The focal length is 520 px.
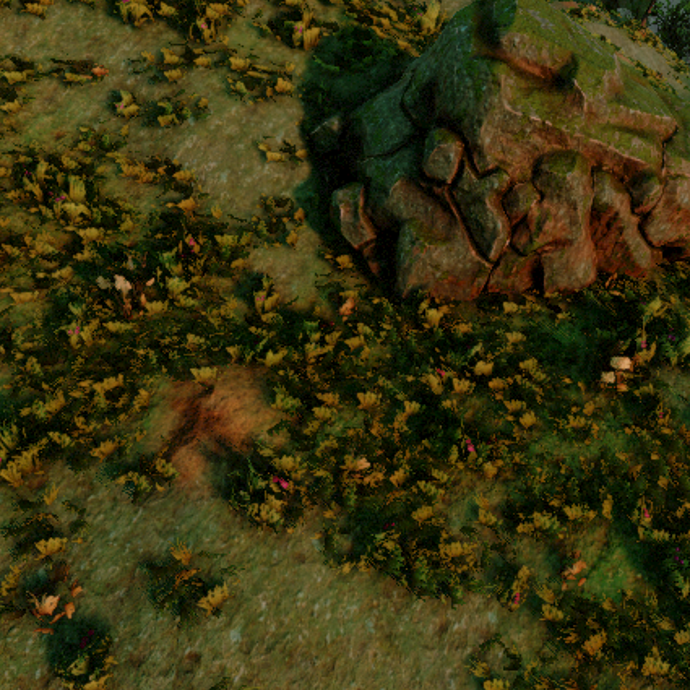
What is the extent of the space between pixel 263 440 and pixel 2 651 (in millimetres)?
2998

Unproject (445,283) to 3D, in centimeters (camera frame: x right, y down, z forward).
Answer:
(145, -88, 719)

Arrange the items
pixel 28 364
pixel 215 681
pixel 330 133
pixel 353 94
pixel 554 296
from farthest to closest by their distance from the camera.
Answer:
pixel 353 94 > pixel 330 133 > pixel 554 296 > pixel 28 364 > pixel 215 681

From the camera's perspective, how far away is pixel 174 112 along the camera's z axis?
26.3ft

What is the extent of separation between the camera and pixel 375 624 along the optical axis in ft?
17.6

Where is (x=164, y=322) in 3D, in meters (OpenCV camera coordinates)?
(-2.26, -0.30, 6.94)

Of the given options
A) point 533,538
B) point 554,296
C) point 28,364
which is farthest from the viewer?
point 554,296

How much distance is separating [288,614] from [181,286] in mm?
4074

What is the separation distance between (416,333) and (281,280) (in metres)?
2.07

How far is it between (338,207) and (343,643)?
5300 mm

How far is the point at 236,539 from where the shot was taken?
5.59 meters

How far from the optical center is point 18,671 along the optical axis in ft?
17.4

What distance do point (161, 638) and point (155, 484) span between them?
148 centimetres

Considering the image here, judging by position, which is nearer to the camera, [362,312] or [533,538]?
[533,538]

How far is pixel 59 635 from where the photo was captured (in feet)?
17.8

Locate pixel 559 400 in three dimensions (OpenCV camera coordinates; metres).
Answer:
(2.83, 0.72, 6.55)

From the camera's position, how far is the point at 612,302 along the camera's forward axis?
735 centimetres

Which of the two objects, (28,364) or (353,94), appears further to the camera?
(353,94)

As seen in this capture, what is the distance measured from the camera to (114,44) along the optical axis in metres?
8.45

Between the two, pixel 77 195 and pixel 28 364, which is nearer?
pixel 28 364

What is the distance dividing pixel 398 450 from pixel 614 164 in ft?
15.3

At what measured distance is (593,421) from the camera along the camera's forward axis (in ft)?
21.1

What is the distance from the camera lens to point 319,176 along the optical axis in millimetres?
8199
